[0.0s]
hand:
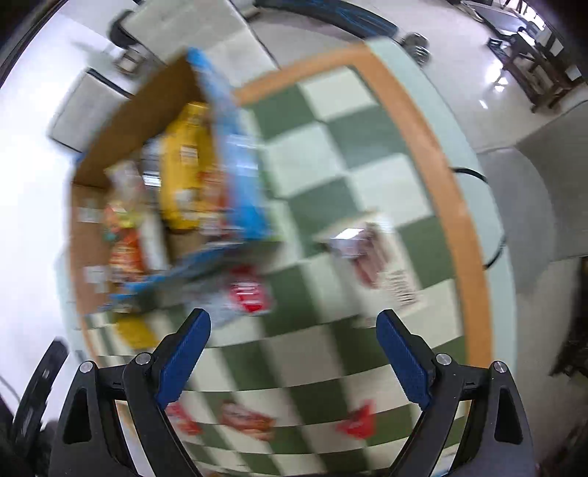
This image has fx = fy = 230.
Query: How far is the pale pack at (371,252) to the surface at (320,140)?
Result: 14.6 cm
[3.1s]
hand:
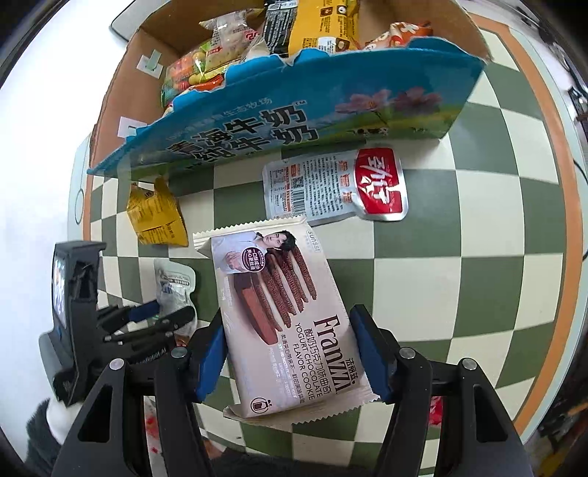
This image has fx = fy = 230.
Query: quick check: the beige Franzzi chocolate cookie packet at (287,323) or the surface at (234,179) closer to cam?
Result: the beige Franzzi chocolate cookie packet at (287,323)
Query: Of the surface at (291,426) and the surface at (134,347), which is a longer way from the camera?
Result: the surface at (291,426)
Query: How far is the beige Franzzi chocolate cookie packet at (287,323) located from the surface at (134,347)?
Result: 15.4 cm
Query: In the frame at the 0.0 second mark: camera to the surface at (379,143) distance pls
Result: 22.8 cm
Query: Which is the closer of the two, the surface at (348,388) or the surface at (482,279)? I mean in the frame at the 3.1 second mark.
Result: the surface at (348,388)
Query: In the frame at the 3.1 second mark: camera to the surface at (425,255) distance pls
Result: 16.8 cm
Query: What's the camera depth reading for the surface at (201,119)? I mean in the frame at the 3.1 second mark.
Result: 12.8 cm
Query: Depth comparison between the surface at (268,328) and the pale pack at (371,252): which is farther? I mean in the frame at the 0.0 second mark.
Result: the surface at (268,328)
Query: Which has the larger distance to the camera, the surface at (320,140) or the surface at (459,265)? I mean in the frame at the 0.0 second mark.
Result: the surface at (320,140)
